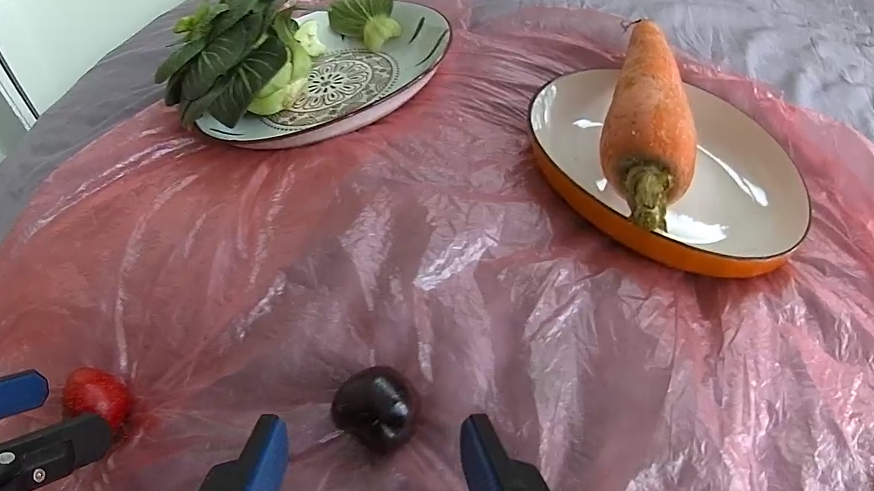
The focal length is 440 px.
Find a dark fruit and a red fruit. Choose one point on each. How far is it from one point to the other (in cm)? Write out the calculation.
Dark fruit: at (376, 403), depth ≈ 13.6 cm
Red fruit: at (90, 390), depth ≈ 15.2 cm
Offset in the image plane ≈ 11.7 cm
Depth offset = 15.2 - 13.6 = 1.6 cm
Distance = √(offset in the image plane² + depth offset²) = √(11.7² + 1.6²) = 11.8 cm
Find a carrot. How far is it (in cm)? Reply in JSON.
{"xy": [650, 132], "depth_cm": 14.9}
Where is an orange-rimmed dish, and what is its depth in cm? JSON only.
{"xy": [742, 216], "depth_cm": 15.5}
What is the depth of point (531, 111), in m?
0.21
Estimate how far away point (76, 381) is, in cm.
15.3
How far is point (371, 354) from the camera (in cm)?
15.7
